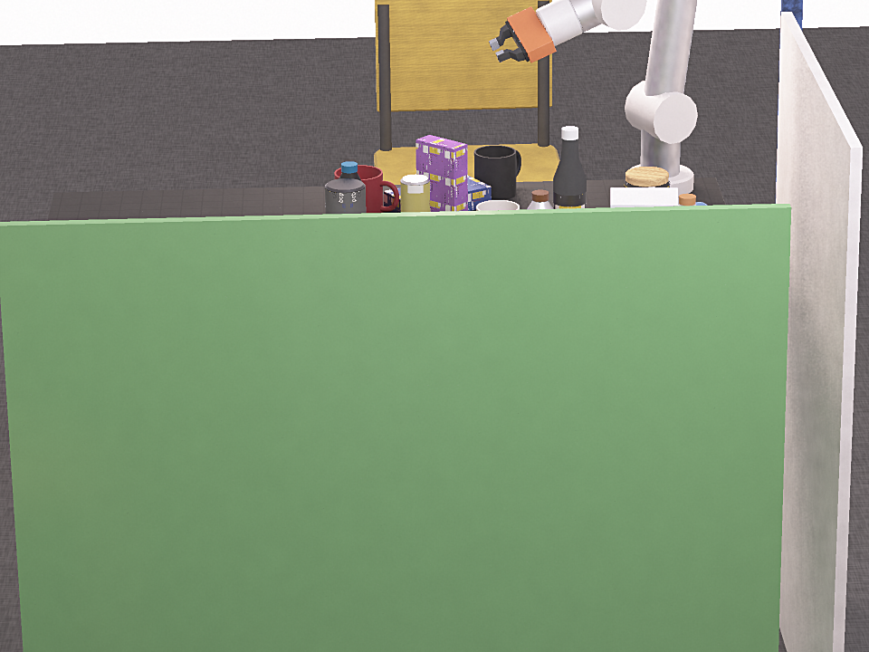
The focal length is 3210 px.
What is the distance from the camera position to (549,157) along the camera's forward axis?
764.5cm

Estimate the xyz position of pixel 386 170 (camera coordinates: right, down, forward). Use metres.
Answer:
(-0.114, -0.366, 7.563)

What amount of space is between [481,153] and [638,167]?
33.9cm

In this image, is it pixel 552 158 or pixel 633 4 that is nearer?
pixel 633 4

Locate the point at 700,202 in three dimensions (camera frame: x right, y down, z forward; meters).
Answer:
(0.491, -0.228, 5.927)

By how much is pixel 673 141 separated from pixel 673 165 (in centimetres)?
5.6

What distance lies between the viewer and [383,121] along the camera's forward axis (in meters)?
7.676

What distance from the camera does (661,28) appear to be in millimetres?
5993

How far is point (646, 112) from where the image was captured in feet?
19.764

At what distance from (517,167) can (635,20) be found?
445mm

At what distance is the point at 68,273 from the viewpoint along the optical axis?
206.17 inches

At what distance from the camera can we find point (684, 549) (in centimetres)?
545.4

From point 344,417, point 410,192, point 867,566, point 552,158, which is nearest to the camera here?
point 344,417

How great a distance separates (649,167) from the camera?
593.3cm

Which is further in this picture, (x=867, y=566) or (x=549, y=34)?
(x=867, y=566)

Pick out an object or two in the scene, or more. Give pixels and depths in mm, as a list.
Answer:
- mug (498, 169): 6052 mm

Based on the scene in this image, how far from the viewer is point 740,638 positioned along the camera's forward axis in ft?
18.105

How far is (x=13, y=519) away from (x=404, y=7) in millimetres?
1611
